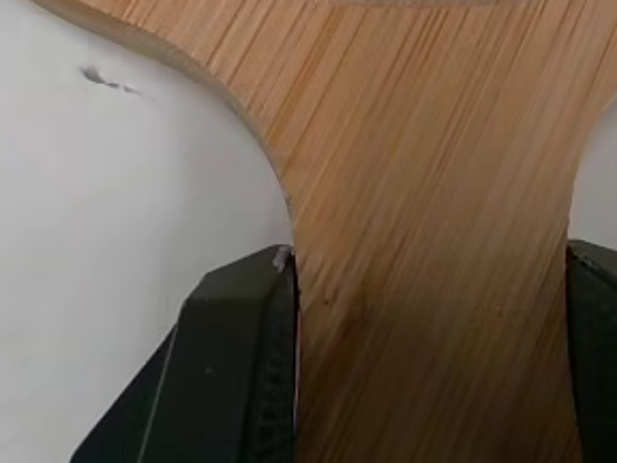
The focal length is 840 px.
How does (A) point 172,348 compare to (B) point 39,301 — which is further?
(B) point 39,301

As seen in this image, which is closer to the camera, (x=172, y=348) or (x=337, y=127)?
(x=172, y=348)

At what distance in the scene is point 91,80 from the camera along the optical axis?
4.80 inches

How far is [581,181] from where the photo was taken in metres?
0.114

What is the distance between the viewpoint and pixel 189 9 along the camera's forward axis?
0.343ft

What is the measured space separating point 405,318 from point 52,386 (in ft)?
0.153

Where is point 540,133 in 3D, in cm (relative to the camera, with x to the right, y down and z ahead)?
(2.7, -1.1, 9.6)

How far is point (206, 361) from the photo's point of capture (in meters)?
0.071

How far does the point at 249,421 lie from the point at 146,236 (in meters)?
0.053

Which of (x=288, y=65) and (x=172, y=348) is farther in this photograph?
(x=288, y=65)

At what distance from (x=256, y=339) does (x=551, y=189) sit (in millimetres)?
41

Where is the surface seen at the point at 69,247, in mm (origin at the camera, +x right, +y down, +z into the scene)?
(-31, 2, 114)

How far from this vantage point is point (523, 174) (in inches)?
3.71

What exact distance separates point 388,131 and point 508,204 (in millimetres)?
16

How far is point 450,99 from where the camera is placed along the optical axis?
0.097 meters

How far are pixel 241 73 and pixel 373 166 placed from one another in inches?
0.79

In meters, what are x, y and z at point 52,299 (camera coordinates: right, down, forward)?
(-0.033, 0.009, 0.112)

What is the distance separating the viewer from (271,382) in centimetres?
7.3

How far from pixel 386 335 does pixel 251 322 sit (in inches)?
0.93

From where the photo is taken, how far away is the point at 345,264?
0.095 meters

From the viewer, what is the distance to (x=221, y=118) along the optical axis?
12.0 cm
